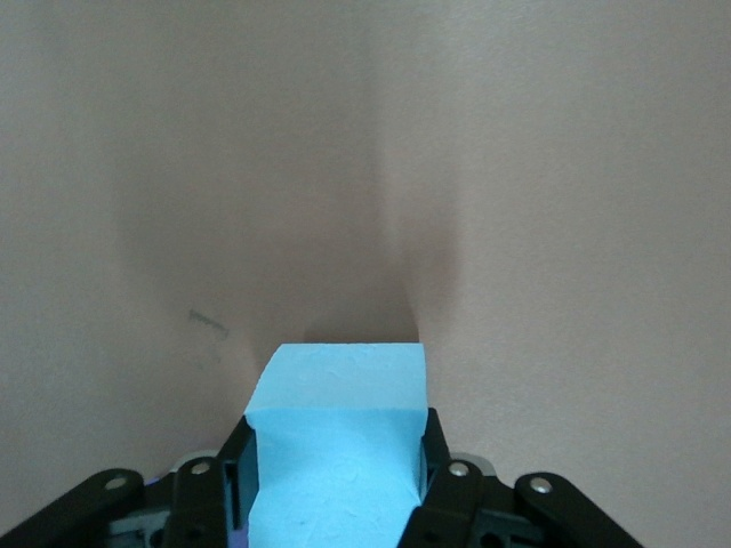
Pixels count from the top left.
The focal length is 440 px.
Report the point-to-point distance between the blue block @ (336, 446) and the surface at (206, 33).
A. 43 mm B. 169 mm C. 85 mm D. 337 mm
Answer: B. 169 mm
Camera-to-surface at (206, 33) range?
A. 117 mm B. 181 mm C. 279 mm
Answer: B. 181 mm
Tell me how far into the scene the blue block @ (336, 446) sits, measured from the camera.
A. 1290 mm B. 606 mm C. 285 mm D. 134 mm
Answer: D. 134 mm
